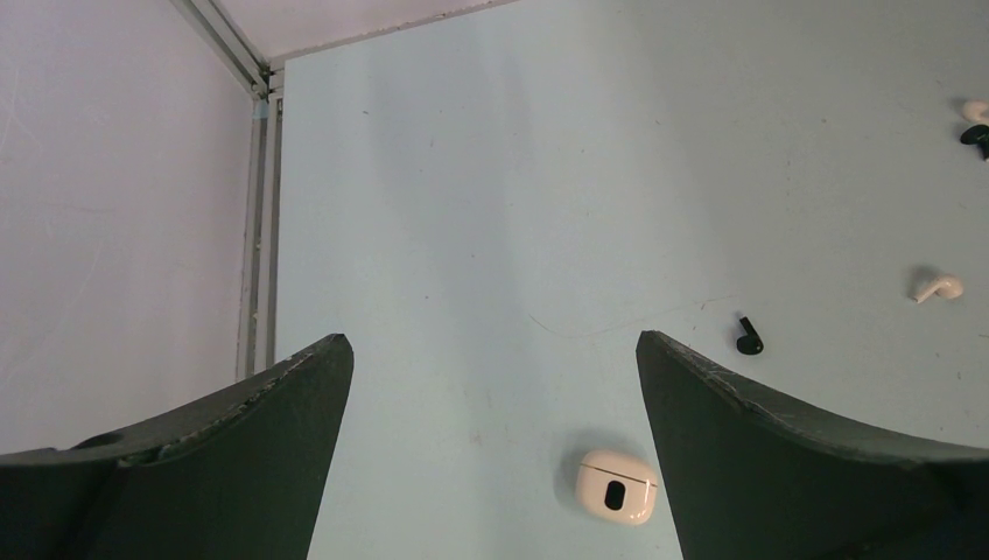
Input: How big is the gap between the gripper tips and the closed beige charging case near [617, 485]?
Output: approx. 239 mm
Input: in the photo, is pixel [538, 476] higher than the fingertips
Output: no
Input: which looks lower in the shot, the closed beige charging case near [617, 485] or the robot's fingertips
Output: the closed beige charging case near [617, 485]
